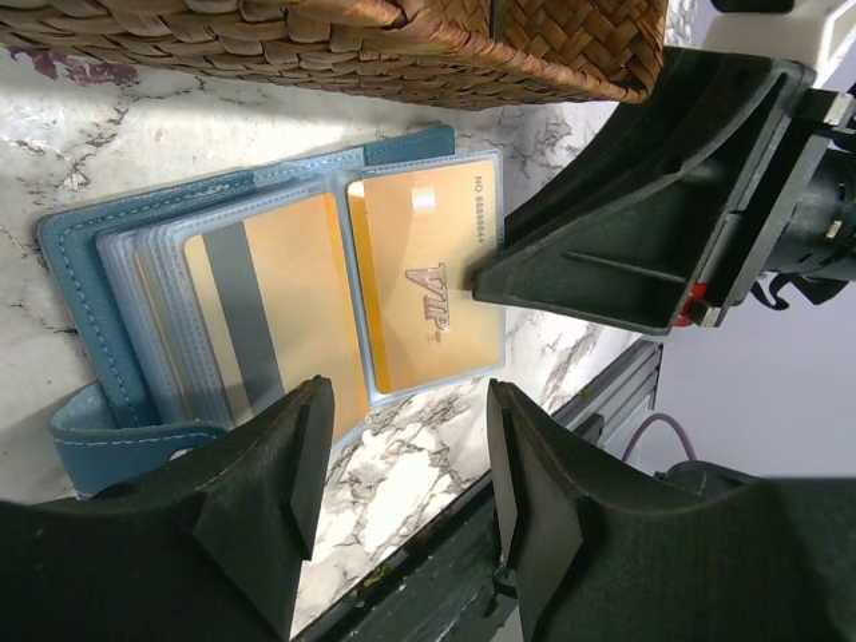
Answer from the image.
Q: How far must I push the gripper forward so the fingertips line up with the gold credit card at pixel [423, 224]?
A: 67 millimeters
Q: What lateral offset separates the gold credit card at pixel [423, 224] from the gripper's fingertips?
A: 4 millimeters right
